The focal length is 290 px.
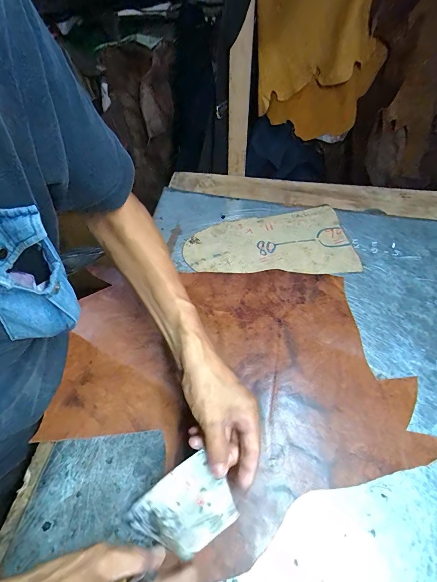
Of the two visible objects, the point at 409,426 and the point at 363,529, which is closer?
the point at 363,529

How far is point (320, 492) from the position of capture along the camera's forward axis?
1.050 ft

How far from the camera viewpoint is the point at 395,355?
1.340 ft

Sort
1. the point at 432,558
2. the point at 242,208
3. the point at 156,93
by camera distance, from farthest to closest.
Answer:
the point at 156,93
the point at 242,208
the point at 432,558

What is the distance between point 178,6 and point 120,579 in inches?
69.45

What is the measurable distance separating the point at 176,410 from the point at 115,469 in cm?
9.0

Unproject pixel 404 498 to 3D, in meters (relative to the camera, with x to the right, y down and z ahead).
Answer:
(0.202, 0.227, 0.316)

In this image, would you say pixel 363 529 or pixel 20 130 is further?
pixel 363 529

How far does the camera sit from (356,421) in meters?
0.359

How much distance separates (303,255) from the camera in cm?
51.6

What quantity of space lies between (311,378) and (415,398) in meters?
0.134

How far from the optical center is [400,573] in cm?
28.4

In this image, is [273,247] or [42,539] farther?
[273,247]

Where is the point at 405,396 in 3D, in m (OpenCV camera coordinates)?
(0.243, 0.138, 0.377)

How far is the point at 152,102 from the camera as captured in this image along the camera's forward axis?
133.4 centimetres

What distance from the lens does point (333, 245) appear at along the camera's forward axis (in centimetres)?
53.2

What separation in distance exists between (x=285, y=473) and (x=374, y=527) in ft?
0.327

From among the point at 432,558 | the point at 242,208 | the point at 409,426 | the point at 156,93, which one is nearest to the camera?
the point at 432,558

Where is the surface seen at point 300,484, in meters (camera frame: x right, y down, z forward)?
(0.091, 0.217, 0.324)

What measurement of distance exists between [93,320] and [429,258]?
1.874 ft

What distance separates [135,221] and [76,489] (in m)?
0.306

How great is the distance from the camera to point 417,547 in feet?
0.965

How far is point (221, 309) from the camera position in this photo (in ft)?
1.484
